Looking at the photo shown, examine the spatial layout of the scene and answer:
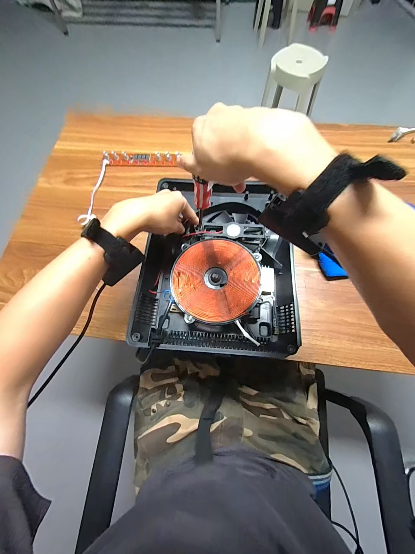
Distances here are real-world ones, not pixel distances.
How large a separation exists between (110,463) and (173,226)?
450mm

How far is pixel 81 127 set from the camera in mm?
631

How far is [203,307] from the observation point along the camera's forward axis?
381 millimetres

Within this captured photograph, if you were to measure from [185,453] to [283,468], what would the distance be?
19.0 cm

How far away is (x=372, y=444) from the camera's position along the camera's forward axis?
1.374 ft

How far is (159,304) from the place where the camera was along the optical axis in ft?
1.36

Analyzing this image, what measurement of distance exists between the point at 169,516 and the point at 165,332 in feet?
0.75

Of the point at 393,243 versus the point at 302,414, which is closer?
the point at 393,243

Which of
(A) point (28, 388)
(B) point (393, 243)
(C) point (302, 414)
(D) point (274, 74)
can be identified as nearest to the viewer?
(B) point (393, 243)

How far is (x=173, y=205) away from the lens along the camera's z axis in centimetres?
34.0

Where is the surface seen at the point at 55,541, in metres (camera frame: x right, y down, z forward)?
(-0.318, 0.552, 0.472)

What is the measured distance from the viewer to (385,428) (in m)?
0.40

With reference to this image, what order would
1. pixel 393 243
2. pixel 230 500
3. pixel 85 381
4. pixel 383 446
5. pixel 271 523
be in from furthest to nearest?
pixel 85 381 → pixel 383 446 → pixel 230 500 → pixel 271 523 → pixel 393 243

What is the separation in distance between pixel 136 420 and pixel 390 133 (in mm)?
945

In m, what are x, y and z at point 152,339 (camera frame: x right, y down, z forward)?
(-0.086, 0.098, 0.351)

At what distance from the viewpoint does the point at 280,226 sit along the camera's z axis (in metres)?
0.23

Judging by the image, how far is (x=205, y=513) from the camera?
11.12 inches

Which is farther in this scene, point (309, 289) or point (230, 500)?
point (309, 289)

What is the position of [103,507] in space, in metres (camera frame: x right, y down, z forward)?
(-0.182, 0.405, 0.397)

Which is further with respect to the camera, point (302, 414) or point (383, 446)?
point (302, 414)

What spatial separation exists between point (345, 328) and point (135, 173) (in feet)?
1.86

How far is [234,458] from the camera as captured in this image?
440mm

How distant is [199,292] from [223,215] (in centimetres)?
17.5
